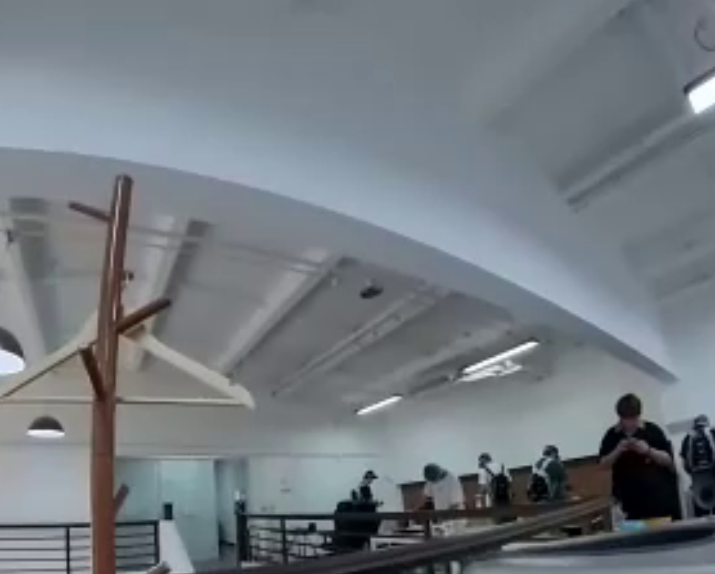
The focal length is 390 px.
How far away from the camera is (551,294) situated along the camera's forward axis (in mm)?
2642

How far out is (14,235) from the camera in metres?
2.508

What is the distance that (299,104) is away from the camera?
1.887 meters

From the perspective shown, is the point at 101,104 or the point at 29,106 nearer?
the point at 29,106

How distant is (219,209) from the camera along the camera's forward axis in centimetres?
147.3

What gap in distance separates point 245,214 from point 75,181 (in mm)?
629

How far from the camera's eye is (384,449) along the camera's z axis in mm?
6392

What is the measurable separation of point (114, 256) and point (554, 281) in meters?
2.804

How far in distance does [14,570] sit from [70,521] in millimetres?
1149

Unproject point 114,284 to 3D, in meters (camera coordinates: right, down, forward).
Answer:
(-0.367, -0.025, 0.540)

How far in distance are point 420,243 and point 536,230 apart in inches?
58.64

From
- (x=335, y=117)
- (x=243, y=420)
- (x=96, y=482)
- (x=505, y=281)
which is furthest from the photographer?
(x=243, y=420)

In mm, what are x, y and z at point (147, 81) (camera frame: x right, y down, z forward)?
(-752, -868, 1423)

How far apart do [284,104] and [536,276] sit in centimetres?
179.3

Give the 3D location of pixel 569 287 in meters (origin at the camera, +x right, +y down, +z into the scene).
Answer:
(1.566, -0.070, 2.946)

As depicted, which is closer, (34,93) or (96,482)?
(96,482)

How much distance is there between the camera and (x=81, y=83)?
1.241 m

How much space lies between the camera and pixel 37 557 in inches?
129.75

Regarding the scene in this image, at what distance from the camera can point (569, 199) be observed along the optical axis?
378.0 cm

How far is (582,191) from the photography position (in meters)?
3.691

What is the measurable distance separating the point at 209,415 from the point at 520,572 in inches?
250.15

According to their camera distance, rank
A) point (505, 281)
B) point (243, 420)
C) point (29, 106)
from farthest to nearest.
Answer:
point (243, 420) → point (505, 281) → point (29, 106)

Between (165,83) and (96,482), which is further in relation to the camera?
(165,83)
